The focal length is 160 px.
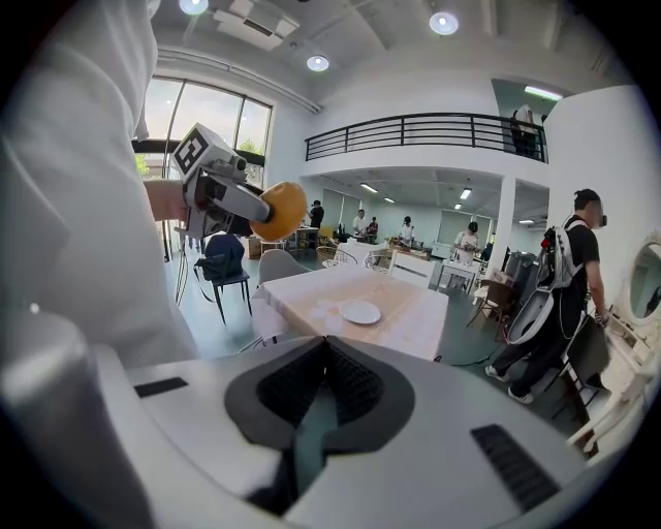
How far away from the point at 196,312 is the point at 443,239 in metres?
7.48

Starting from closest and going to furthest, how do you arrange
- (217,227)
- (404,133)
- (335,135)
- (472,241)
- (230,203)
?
(230,203) → (217,227) → (472,241) → (404,133) → (335,135)

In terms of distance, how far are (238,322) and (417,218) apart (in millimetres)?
6552

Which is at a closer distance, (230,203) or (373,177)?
(230,203)

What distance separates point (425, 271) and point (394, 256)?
0.30 m

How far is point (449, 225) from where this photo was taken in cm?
523.7

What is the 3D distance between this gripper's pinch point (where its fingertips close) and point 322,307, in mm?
483

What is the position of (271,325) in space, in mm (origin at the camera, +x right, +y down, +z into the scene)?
(-320, 343, 783)

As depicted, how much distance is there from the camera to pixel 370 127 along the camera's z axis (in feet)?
10.59

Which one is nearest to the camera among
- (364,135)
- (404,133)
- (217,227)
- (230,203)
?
(230,203)

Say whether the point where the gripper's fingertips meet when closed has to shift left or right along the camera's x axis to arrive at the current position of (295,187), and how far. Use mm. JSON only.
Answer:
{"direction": "left", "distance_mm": 36}

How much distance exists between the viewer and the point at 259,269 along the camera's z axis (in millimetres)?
1088

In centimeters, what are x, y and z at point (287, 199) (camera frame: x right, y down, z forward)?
(-5.2, -7.6, 17.9)

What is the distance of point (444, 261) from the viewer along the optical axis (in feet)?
9.32

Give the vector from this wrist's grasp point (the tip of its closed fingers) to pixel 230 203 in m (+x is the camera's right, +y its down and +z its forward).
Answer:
(-0.112, -0.125, 0.056)

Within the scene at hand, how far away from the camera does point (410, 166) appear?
2859 mm

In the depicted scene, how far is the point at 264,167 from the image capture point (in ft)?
13.30

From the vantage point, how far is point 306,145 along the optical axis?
4.55 metres

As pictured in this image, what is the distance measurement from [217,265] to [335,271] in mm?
1195

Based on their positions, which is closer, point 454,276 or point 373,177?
point 454,276

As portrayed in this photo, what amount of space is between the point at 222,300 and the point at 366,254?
82.98 inches

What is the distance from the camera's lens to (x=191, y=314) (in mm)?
1422

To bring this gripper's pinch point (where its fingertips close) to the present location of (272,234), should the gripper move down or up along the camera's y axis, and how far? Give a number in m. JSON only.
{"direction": "up", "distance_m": 0.091}

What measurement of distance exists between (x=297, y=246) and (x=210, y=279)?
2820 millimetres

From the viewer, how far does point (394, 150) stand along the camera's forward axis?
2.97m

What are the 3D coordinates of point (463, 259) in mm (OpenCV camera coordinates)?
(2751, -58, 2663)

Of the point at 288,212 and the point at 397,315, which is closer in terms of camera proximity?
the point at 288,212
